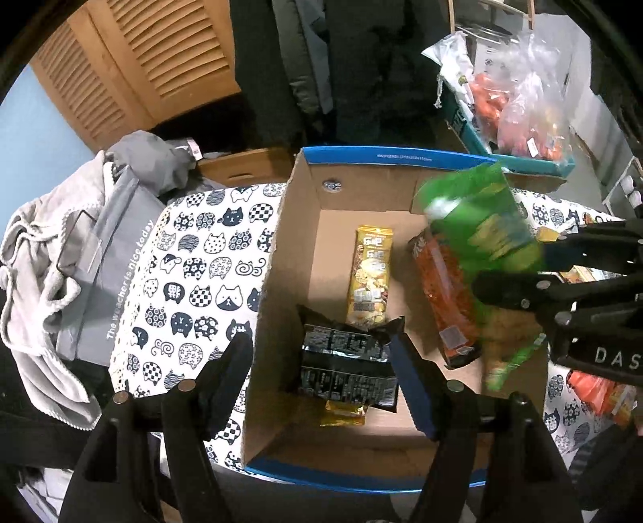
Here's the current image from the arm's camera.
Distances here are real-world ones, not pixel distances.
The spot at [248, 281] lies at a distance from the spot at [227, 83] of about 51.4 cm.
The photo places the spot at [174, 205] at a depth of 39.8 cm.
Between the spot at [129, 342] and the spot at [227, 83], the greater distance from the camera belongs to the spot at [227, 83].
